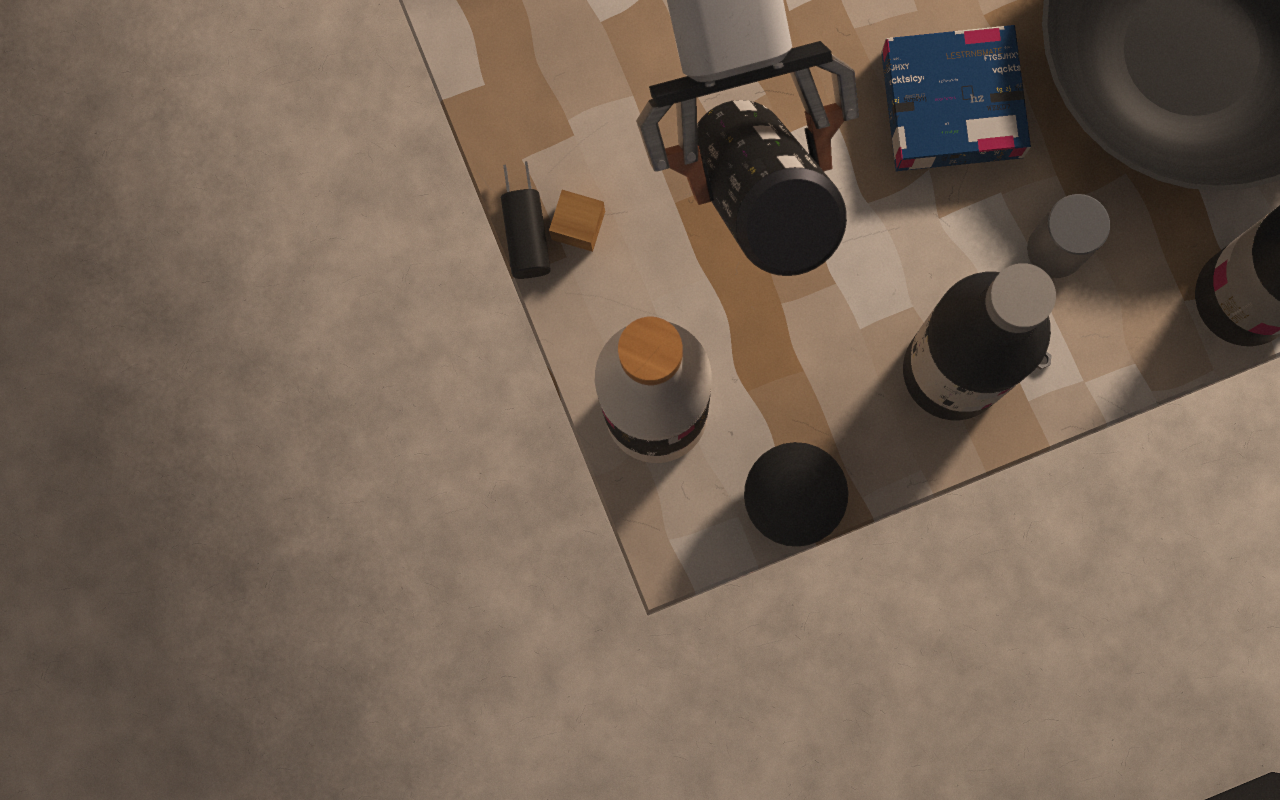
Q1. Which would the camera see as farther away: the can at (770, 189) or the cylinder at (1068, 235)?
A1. cylinder

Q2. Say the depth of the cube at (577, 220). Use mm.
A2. 1124

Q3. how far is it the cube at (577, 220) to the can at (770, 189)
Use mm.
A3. 244

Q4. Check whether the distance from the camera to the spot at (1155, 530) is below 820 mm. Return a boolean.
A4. False

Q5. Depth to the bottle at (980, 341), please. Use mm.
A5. 960

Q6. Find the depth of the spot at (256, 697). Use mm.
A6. 1965

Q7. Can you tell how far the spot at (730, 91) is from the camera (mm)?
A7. 1159

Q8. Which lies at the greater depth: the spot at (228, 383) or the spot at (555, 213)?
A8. spot at (228, 383)

